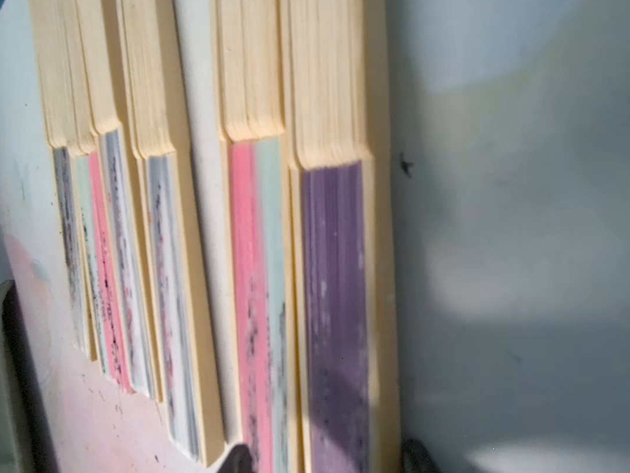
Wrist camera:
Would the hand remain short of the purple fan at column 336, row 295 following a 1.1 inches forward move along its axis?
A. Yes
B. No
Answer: B
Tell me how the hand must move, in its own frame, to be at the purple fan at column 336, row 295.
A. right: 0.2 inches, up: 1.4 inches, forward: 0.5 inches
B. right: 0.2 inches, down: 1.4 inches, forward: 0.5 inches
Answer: A
